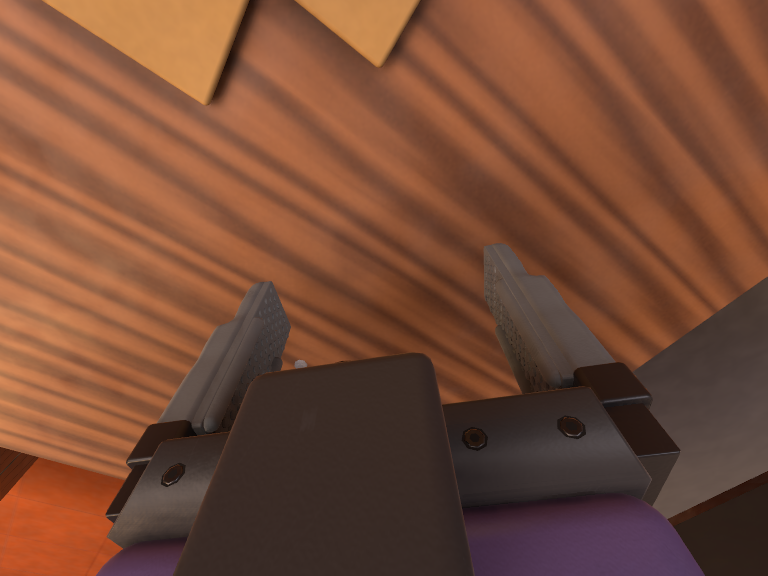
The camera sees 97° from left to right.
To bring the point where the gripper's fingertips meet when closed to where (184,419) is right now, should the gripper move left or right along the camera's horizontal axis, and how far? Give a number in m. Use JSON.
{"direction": "left", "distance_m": 0.053}

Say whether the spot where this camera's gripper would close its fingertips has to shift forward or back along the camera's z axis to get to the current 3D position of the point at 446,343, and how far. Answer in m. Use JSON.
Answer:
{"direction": "forward", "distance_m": 0.053}

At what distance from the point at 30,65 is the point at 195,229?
3.16 inches

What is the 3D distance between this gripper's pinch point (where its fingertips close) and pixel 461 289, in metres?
0.056

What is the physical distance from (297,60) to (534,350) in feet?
0.448

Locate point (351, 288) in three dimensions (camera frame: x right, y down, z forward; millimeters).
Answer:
(-18, 0, 188)

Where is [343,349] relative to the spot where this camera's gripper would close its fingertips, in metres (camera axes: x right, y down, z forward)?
(-0.024, 0.038, 0.053)

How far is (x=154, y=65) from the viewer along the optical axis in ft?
0.418

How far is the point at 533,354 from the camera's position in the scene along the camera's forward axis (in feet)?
0.310

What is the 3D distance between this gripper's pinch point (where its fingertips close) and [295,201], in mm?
58

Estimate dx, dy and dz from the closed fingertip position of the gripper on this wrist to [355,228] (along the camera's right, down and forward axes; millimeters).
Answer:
(-13, -30, 12)

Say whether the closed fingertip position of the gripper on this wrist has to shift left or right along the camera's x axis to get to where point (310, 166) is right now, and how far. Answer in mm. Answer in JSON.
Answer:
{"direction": "left", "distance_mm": 32}

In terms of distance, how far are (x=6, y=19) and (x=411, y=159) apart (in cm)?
15.8

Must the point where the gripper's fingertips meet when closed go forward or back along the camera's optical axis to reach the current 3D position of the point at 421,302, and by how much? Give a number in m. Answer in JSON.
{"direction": "forward", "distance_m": 0.037}

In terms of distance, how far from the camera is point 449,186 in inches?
6.34

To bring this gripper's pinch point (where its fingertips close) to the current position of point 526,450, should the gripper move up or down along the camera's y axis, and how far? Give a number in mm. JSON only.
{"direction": "down", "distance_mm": 29}

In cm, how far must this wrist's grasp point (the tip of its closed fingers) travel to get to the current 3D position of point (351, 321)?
4.9

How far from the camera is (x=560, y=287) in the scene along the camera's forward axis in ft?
0.634

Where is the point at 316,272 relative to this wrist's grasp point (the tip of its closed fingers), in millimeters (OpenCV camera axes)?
(-35, -9, 24)

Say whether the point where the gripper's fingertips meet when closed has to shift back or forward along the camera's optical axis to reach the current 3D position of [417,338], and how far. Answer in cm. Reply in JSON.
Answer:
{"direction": "forward", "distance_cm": 5.1}
